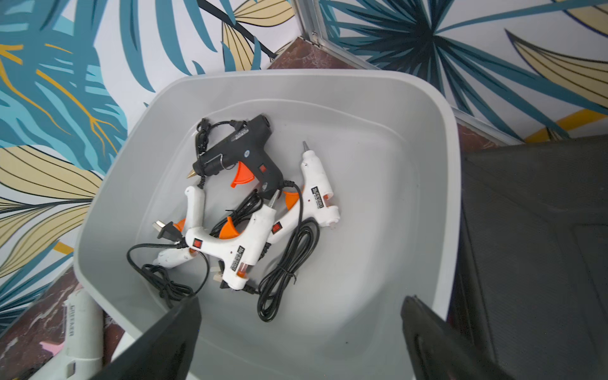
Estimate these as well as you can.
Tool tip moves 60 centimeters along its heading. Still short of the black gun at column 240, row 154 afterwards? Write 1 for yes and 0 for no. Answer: 0
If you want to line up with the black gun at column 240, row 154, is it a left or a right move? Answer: Left
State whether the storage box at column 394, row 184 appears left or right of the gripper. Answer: Right
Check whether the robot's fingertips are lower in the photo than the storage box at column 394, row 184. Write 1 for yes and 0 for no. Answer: 1
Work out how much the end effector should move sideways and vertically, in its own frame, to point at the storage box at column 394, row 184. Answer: Right by 12.0 centimeters; down by 3.1 centimeters
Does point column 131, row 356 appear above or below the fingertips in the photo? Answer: Below
